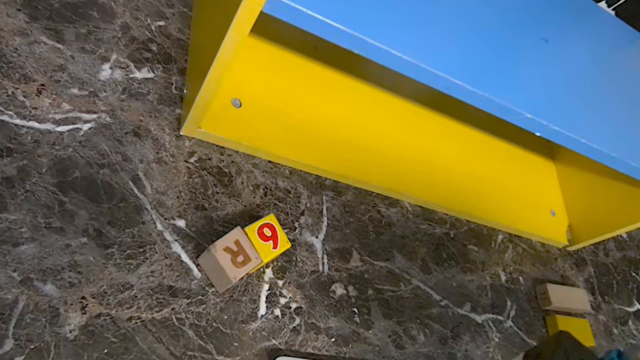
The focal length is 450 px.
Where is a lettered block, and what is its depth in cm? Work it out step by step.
Pixel: (231, 256)
Opposite edges: (207, 275), (252, 243)
Span in the image = √((252 - 207)² + (275 - 243)²) = 55 px
Physical span ≈ 3.8 cm
Distance = focal length · physical span / span in the image = 450 · 3.8 / 55 = 31.1 cm
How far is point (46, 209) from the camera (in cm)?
29.5
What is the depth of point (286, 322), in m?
0.35
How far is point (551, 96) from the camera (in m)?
0.36
